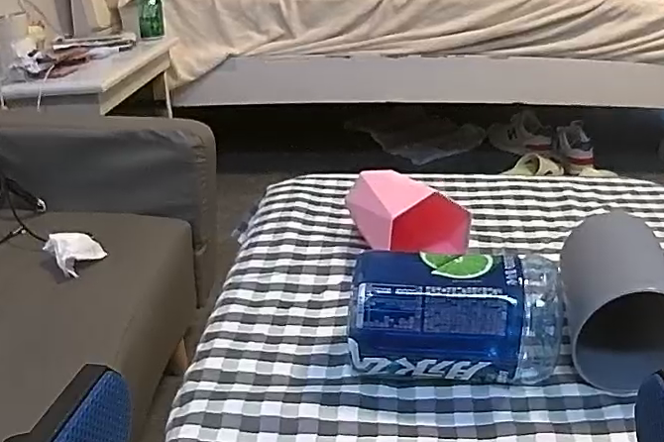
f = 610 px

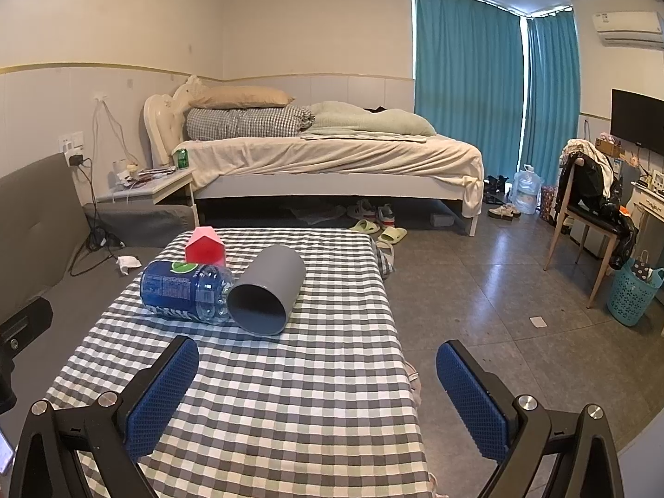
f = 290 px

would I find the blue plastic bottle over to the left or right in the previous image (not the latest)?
right

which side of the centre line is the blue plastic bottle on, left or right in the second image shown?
left

